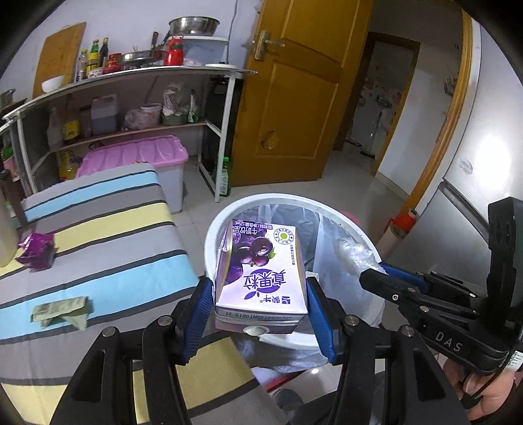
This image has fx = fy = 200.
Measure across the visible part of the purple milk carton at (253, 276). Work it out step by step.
Actual span ≈ 5.2 cm
Edge pixels: (216, 278), (304, 275)
Span in the image = √((304 − 216)² + (278 − 275)²) = 88 px
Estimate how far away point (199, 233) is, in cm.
92.3
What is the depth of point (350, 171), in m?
2.08
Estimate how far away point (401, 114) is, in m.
1.58
